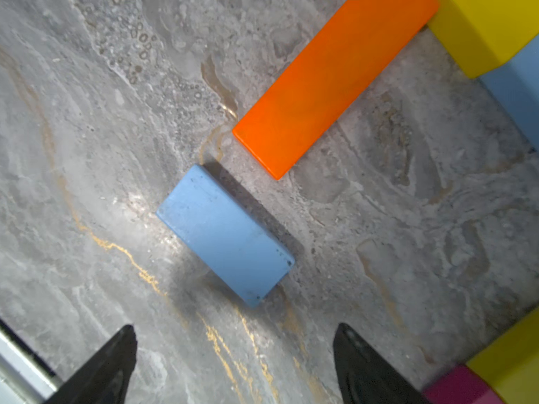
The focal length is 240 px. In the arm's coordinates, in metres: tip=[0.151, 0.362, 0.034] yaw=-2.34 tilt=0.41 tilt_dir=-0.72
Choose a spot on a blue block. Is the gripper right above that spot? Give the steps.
Blue block: at (202, 213)
Going straight down, the gripper lands at: (241, 308)
Gap right in the image ≈ -0.018 m
Gap up in the image ≈ 0.047 m
Image right, in the arm's axes = (cos(yaw), sin(yaw)) = (cos(-2.34), sin(-2.34)) = (-0.696, -0.718)
Image up, in the arm's axes = (-sin(yaw), cos(yaw)) = (0.718, -0.696)
Move = gap right × image right + gap up × image up = -0.018 × (-0.696, -0.718) + 0.047 × (0.718, -0.696) = (0.046, -0.020) m
Goal = tip + move = (0.151, 0.362) + (0.046, -0.020) = (0.197, 0.342) m
Distance to move = √(0.046² + (-0.020)²) = 0.050 m
Lined up (within 0.02 m)? 0.050 ≥ 0.02, so no
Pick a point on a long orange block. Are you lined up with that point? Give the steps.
Long orange block: at (369, 29)
Going straight down, the gripper lands at: (241, 308)
Gap right in the image ≈ 0.051 m
Gap up in the image ≈ 0.117 m
Image right, in the arm's axes = (cos(yaw), sin(yaw)) = (cos(-2.34), sin(-2.34)) = (-0.696, -0.718)
Image up, in the arm's axes = (-sin(yaw), cos(yaw)) = (0.718, -0.696)
Move = gap right × image right + gap up × image up = 0.051 × (-0.696, -0.718) + 0.117 × (0.718, -0.696) = (0.049, -0.118) m
Goal = tip + move = (0.151, 0.362) + (0.049, -0.118) = (0.200, 0.244) m
Distance to move = √(0.049² + (-0.118)²) = 0.128 m
Lined up (within 0.02 m)? 0.128 ≥ 0.02, so no
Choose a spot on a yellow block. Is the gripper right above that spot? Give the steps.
Yellow block: at (483, 31)
Going straight down, the gripper lands at: (241, 308)
Gap right in the image ≈ 0.094 m
Gap up in the image ≈ 0.114 m
Image right, in the arm's axes = (cos(yaw), sin(yaw)) = (cos(-2.34), sin(-2.34)) = (-0.696, -0.718)
Image up, in the arm's axes = (-sin(yaw), cos(yaw)) = (0.718, -0.696)
Move = gap right × image right + gap up × image up = 0.094 × (-0.696, -0.718) + 0.114 × (0.718, -0.696) = (0.016, -0.147) m
Goal = tip + move = (0.151, 0.362) + (0.016, -0.147) = (0.167, 0.215) m
Distance to move = √(0.016² + (-0.147)²) = 0.148 m
Lined up (within 0.02 m)? 0.148 ≥ 0.02, so no
